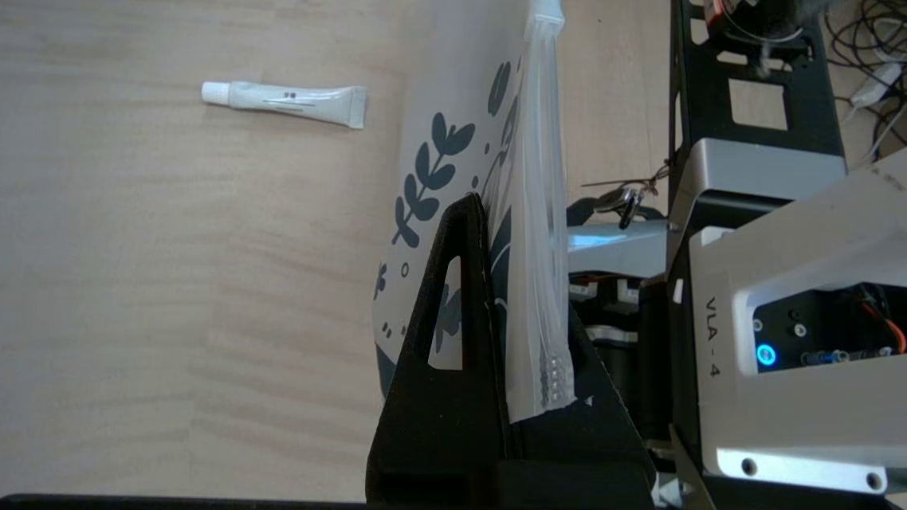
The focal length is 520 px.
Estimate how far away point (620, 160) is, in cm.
114.1
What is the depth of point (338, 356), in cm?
21.6
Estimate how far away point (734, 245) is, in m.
0.391
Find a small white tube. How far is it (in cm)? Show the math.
Pixel: (285, 99)
Endpoints: (201, 94), (365, 108)
Size in pixels = √((365 - 201)² + (108 - 94)²) = 165 px
True size ≈ 7.6 cm
Distance = focal length · true size / size in pixels = 520 · 7.6 / 165 = 24.0 cm
